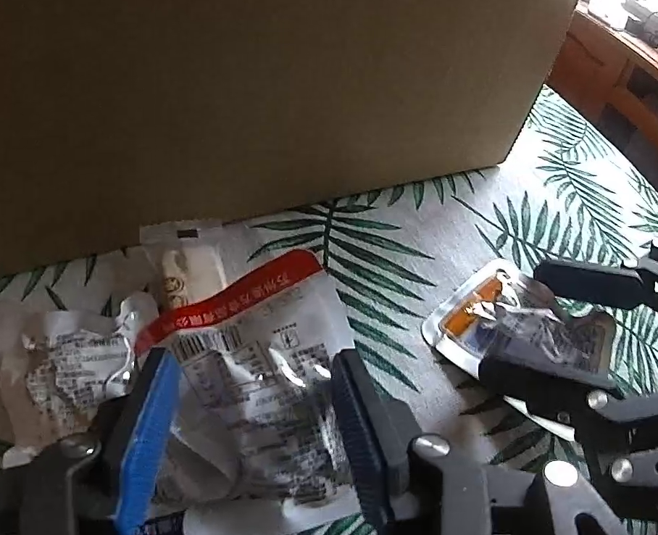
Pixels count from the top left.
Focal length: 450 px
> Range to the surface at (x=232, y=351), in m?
About 0.124 metres
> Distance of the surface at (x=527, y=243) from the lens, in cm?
About 22.5 centimetres
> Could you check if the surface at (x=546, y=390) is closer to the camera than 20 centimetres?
Yes
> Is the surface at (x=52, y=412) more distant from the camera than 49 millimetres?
Yes
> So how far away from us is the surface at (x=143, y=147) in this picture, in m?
About 0.132 metres
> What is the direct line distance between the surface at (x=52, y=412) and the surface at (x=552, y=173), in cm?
About 31.0 centimetres
